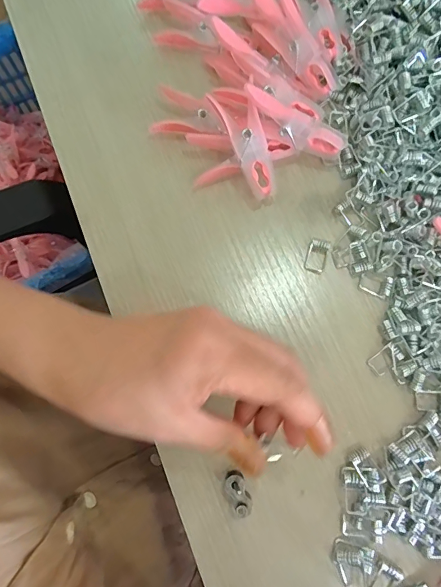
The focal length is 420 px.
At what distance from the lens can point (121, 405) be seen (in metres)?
0.189

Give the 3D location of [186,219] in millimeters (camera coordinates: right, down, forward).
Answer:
(-24, -53, 300)

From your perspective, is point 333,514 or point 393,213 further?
point 393,213

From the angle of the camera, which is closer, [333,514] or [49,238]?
[333,514]

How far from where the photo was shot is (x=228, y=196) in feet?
0.998

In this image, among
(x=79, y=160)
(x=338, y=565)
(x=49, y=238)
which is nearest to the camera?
(x=338, y=565)

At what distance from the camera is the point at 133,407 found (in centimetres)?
18.9

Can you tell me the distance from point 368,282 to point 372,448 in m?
0.110

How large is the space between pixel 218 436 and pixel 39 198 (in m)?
0.325

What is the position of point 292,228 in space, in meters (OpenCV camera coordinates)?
(0.051, -0.046, 0.298)

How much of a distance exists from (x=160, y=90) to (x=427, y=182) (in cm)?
20.8

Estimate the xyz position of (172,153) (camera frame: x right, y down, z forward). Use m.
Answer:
(-0.036, -0.104, 0.313)

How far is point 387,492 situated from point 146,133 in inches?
11.60

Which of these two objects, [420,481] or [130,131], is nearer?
[420,481]

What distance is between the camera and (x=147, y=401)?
0.615ft

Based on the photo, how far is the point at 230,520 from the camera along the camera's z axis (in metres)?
0.250

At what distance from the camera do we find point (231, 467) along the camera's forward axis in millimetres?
254

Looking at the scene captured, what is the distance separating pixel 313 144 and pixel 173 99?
0.373ft

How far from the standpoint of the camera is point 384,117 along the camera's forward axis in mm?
297

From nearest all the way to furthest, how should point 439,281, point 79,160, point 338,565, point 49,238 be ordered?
point 338,565
point 439,281
point 79,160
point 49,238

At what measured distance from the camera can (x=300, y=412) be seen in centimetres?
18.4

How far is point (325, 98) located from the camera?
1.038 ft

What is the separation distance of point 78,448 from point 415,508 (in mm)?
234
